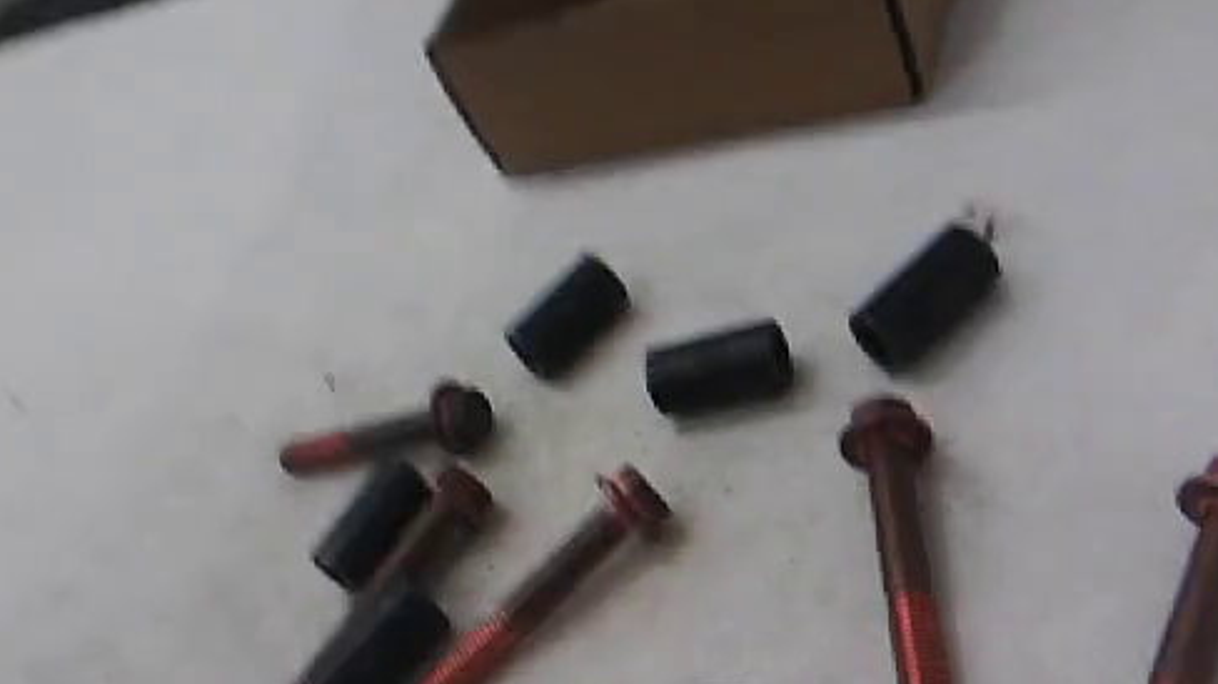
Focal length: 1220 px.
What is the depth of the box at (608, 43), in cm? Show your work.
True span: about 14.9 cm
Edge pixels: (430, 43), (939, 43)
Apparent span = 939 - 430 = 509 px
Depth = focal length * true span / apparent span = 1220 * 14.9 / 509 = 35.7 cm
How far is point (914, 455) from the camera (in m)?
0.264
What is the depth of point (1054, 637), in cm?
22.9
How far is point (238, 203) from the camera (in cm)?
48.2
